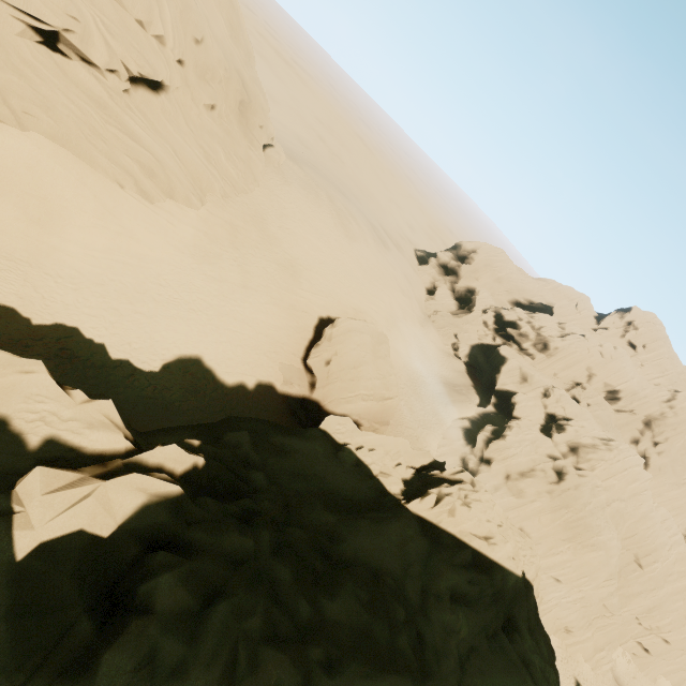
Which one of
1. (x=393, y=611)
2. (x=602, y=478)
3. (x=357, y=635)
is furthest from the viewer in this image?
(x=602, y=478)

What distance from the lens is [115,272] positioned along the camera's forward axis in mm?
20750

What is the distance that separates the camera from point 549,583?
31.0 metres

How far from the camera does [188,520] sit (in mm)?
6484

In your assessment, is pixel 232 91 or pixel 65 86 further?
pixel 232 91

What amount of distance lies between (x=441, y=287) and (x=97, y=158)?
65.1 metres

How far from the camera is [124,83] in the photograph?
20531mm

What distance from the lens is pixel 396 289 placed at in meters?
51.3

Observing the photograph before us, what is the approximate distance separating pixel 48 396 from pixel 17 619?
143 inches

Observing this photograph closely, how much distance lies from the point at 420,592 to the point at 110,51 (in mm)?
29922

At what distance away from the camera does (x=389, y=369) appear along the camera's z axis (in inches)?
1200

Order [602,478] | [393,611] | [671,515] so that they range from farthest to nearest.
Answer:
[671,515]
[602,478]
[393,611]

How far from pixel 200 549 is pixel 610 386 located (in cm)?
6246

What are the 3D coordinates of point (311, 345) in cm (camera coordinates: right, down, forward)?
(-278, 24, 3019)

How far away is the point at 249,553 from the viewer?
23.2 ft

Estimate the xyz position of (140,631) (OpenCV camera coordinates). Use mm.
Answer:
(-2713, 3879, 4605)

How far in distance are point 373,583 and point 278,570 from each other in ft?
14.7

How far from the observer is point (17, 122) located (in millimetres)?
17109

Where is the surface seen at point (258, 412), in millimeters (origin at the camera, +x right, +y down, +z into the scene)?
(-5868, 4822, 23922)

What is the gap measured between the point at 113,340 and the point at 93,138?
458 inches

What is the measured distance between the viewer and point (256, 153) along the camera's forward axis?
32.8 meters

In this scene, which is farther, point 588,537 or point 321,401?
point 588,537

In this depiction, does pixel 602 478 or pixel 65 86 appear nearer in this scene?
pixel 65 86
